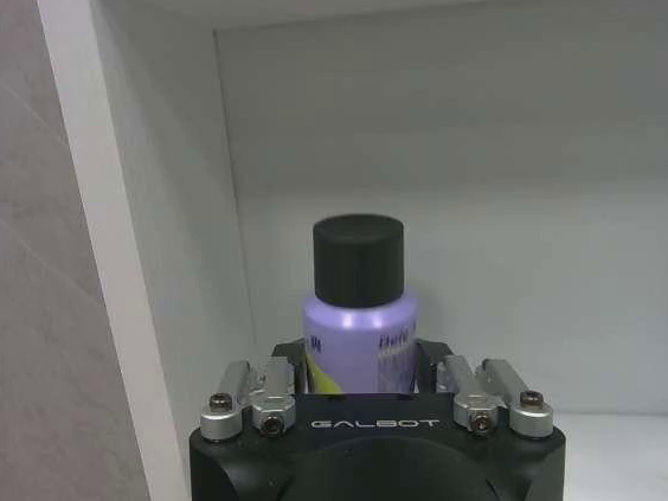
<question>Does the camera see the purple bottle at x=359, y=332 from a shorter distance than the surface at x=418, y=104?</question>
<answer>Yes</answer>
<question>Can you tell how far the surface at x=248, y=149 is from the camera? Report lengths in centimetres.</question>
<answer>22.6 centimetres</answer>
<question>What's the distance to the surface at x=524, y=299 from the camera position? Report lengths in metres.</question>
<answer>0.226 metres</answer>
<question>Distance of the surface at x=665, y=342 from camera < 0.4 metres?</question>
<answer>Yes</answer>
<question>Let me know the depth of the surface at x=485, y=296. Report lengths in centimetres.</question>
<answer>22.9 centimetres</answer>
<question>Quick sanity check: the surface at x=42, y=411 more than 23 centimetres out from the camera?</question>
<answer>Yes</answer>
